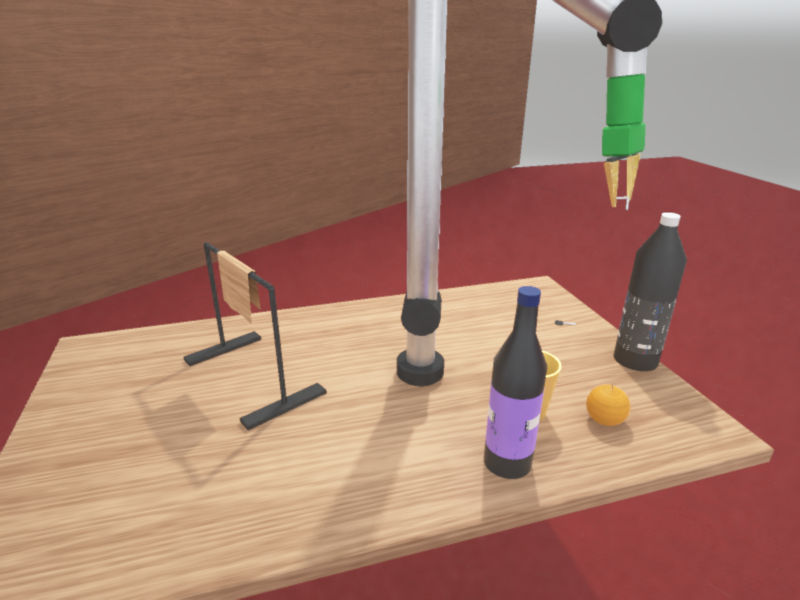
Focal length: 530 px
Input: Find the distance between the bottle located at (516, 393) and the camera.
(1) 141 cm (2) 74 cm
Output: 2
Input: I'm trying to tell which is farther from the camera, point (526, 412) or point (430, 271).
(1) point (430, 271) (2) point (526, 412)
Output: 1
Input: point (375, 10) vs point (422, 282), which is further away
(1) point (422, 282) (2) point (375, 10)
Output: 2
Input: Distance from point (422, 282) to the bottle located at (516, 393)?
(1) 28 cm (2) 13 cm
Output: 1
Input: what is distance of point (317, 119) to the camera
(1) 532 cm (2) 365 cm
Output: 2
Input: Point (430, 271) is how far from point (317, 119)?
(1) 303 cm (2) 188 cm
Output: 1
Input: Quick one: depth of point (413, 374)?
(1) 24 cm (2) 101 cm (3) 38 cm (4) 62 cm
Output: 2
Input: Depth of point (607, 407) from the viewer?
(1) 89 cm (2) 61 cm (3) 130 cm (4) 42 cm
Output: 1
